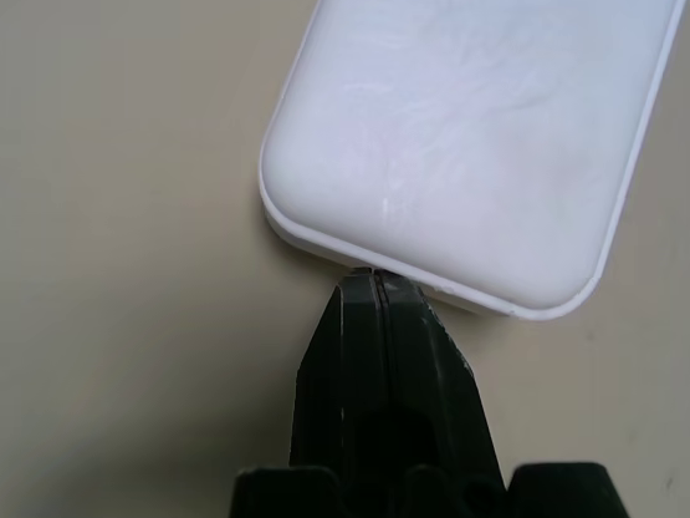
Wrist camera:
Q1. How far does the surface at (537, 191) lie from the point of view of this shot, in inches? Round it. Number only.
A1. 5

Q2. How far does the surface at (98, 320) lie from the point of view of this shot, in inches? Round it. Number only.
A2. 4

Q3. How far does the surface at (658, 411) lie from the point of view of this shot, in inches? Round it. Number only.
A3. 7

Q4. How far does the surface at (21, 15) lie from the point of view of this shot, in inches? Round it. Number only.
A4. 4

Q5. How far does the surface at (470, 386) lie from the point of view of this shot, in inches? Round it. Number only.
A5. 3

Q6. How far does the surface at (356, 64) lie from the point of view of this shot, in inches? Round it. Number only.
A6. 5

